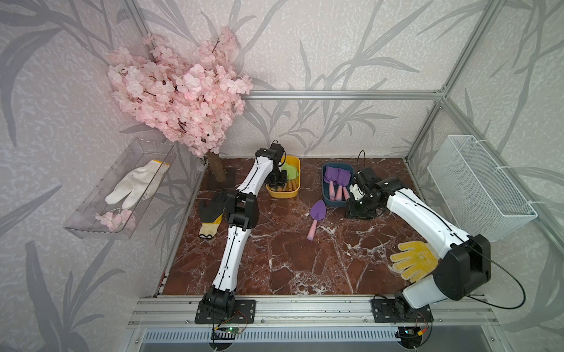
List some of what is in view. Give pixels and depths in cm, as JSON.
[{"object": "black and yellow glove", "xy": [208, 199], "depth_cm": 105.7}]
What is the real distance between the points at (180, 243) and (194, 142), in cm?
43.6
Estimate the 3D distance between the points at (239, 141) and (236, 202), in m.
0.557
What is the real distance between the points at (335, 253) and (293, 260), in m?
0.176
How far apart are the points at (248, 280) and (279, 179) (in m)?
0.421
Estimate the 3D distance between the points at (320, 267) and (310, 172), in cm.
49.9
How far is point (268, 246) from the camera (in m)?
0.905
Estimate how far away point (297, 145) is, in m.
1.220
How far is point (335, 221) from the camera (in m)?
0.981
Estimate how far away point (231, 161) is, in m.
1.231
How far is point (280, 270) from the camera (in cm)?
85.4
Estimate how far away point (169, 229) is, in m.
0.960
